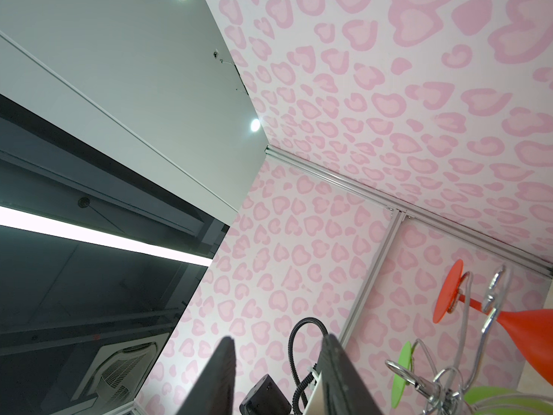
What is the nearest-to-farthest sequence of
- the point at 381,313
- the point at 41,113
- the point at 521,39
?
1. the point at 521,39
2. the point at 381,313
3. the point at 41,113

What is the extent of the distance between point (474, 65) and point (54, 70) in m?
1.698

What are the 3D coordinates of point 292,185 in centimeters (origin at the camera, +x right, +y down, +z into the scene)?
(6.1, -8.1, 100.2)

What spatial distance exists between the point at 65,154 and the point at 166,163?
68.6 centimetres

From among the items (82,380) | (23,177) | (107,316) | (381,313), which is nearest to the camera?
(381,313)

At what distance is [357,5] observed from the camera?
0.392 m

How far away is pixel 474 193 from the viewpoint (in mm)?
616

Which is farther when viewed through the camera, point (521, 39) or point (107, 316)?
point (107, 316)

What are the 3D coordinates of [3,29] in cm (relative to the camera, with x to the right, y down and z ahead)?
(-115.4, -70.4, 105.2)

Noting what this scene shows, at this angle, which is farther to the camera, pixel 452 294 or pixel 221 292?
pixel 221 292

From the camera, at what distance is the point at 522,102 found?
37.6cm

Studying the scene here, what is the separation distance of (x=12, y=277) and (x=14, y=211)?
127.7cm

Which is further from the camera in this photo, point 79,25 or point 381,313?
point 79,25

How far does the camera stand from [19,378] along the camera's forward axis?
83.64 inches

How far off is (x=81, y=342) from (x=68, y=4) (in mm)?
2472

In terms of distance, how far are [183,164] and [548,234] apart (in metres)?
2.157

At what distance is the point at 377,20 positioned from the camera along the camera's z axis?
1.293ft

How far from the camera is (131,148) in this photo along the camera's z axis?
5.659ft

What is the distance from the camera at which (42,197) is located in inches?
80.33

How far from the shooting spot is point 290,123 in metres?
0.820

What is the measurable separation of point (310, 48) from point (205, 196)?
222.6 centimetres

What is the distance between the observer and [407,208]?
83.4 cm

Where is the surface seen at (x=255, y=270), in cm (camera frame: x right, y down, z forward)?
(-8.0, 22.4, 94.9)
